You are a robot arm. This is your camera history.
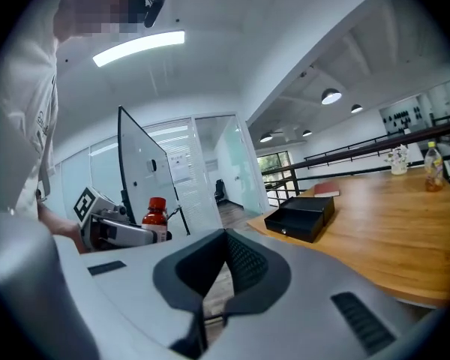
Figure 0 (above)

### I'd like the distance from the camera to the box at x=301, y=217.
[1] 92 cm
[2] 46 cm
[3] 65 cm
[2]

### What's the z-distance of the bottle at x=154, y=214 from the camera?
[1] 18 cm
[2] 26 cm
[1]

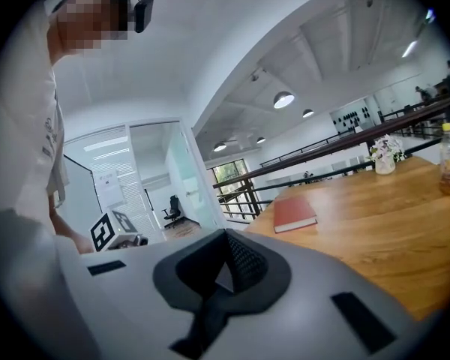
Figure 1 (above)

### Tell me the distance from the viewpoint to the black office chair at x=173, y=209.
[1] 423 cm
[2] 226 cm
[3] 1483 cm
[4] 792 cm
[1]

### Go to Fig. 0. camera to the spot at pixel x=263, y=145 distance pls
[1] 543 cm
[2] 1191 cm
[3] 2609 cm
[1]

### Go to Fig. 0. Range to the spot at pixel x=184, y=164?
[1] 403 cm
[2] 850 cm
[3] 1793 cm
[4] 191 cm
[4]

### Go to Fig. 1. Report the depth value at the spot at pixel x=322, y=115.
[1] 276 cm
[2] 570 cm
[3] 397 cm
[3]

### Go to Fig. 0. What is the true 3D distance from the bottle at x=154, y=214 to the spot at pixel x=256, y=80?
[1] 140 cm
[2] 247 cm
[2]

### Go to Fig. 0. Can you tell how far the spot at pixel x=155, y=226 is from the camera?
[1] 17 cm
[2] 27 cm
[1]

